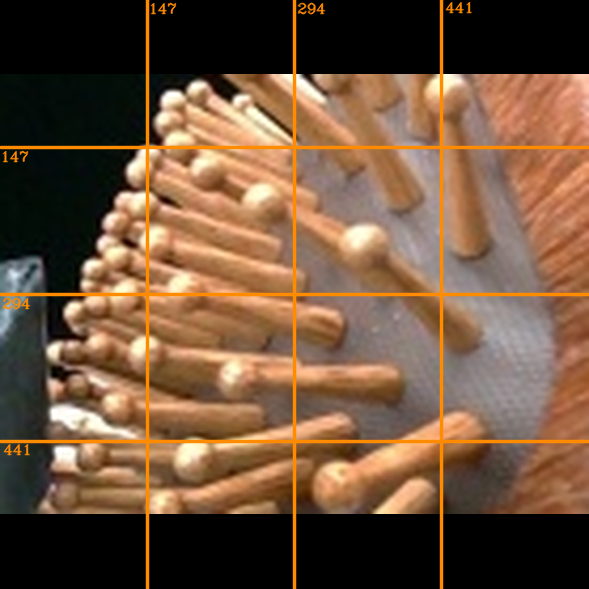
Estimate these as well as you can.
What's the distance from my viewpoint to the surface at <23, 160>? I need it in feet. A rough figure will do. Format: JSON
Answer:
{"value_ft": 4}
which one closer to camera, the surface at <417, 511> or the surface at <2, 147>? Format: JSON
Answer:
{"value": "surface at <417, 511>"}
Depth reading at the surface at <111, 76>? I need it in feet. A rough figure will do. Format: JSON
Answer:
{"value_ft": 5}
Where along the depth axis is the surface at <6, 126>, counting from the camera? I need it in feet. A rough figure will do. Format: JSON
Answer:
{"value_ft": 4}
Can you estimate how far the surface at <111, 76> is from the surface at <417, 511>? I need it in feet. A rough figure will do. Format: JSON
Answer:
{"value_ft": 5}
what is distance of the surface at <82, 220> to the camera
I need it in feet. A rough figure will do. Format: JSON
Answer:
{"value_ft": 5}
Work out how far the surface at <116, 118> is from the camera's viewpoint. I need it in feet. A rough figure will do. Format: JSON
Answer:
{"value_ft": 5}
